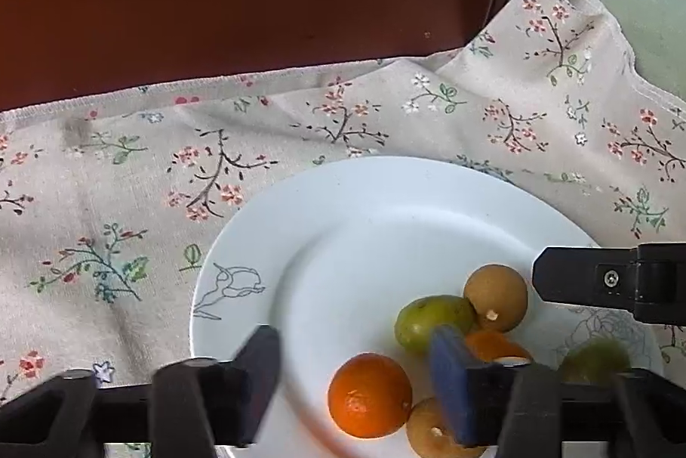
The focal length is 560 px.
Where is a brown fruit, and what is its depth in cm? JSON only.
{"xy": [497, 292], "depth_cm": 22.7}
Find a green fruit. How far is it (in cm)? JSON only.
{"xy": [602, 357], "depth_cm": 19.9}
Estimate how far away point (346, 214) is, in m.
0.264
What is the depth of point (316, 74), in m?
0.344
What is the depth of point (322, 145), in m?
0.293
